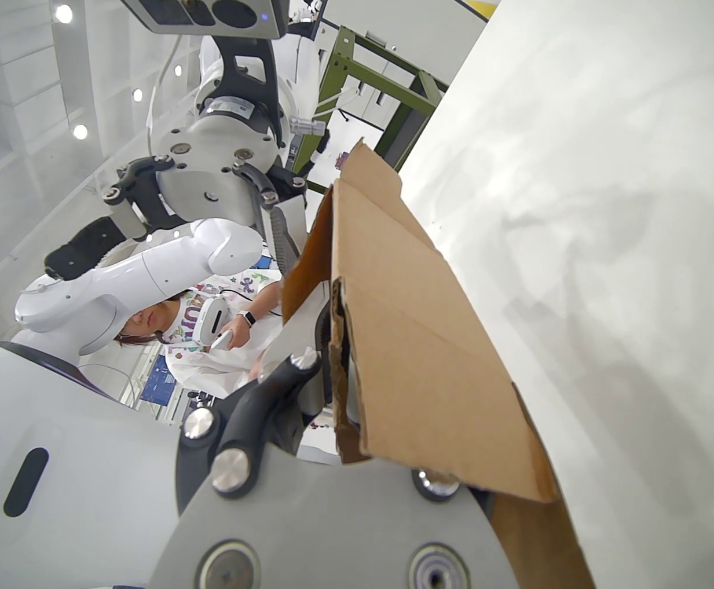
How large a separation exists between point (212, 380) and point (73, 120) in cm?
514.9

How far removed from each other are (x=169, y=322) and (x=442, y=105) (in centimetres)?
92.3

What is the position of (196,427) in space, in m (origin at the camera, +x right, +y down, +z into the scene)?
(-0.040, 0.033, 0.068)

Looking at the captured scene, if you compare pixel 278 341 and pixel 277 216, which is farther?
pixel 277 216

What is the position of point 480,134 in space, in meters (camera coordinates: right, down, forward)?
(0.145, -0.189, 0.310)

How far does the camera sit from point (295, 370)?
0.258 ft

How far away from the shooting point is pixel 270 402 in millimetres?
72

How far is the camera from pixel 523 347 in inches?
8.64

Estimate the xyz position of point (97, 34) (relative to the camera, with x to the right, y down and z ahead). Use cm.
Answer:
(-355.5, -354.3, 300.9)

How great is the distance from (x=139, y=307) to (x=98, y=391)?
0.143 meters

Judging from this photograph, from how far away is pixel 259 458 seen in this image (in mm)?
62

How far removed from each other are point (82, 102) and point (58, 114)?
408mm

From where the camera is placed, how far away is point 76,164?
3654 millimetres

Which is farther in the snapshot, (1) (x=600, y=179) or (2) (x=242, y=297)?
(2) (x=242, y=297)

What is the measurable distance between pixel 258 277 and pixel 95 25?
5133 mm

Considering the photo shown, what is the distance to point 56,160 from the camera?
3332 mm

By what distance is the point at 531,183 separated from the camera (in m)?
0.235

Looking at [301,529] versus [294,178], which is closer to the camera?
[301,529]

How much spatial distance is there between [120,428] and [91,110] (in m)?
5.627

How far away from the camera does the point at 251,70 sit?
6.58 inches

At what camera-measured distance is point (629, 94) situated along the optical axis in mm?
167

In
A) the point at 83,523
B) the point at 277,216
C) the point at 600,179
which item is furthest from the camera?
the point at 83,523

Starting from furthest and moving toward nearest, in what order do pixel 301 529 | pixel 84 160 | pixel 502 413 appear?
pixel 84 160, pixel 502 413, pixel 301 529
